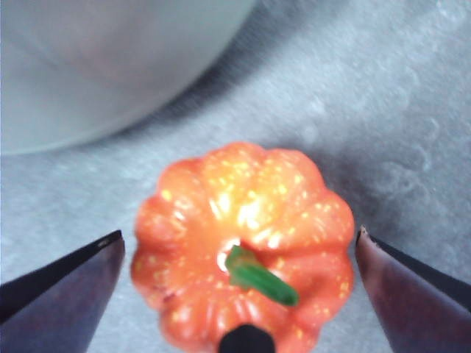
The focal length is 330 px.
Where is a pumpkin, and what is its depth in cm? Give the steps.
Position in the image: (243, 220)
Edge pixels: (136, 247), (347, 247)
Size in pixels = 347 - 136 = 211 px
Real size ≈ 7.0 cm
Distance = focal length · real size / size in pixels = 330 · 7.0 / 211 = 10.9 cm
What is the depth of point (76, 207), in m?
0.176
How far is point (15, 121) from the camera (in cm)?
15.0
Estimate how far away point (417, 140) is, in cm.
15.9
